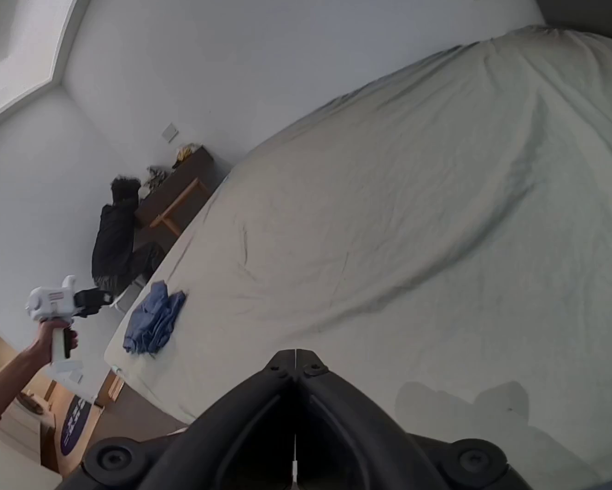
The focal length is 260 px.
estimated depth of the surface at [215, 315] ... 523 millimetres.
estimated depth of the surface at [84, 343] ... 1485 millimetres.
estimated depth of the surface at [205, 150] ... 1748 millimetres.
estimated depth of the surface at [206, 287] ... 642 millimetres.
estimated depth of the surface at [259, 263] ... 564 millimetres.
